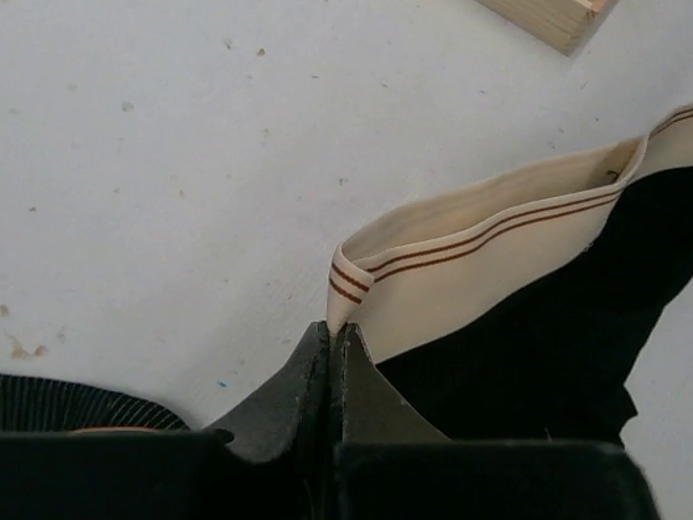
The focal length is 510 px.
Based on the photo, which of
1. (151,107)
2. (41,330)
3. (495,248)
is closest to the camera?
(495,248)

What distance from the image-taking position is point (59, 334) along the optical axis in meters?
0.334

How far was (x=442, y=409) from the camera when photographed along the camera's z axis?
0.317m

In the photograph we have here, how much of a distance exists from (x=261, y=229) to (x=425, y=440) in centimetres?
29.4

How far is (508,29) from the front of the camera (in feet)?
1.323

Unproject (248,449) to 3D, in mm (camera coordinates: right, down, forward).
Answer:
(-12, 24, 66)

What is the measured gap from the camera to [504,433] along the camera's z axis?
311 mm

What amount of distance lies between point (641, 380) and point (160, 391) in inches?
12.18

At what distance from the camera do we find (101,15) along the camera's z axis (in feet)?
1.314

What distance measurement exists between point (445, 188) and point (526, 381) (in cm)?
14.2

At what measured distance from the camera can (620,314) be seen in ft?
1.047

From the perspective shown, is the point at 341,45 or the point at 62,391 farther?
the point at 341,45

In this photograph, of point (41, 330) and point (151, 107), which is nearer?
point (41, 330)

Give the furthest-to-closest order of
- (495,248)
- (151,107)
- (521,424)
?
1. (151,107)
2. (521,424)
3. (495,248)

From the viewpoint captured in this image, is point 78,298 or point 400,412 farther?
point 78,298

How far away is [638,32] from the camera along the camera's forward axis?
1.323ft

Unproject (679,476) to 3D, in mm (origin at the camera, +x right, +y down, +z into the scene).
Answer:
(209, 136, 313)

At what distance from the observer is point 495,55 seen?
396mm

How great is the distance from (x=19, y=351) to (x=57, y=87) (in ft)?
0.634

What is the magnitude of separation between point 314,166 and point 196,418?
185 mm

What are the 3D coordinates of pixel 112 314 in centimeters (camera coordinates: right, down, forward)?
(-15.2, 3.5, 33.8)

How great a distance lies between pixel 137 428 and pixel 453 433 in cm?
18.7

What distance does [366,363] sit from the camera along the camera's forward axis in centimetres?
11.0
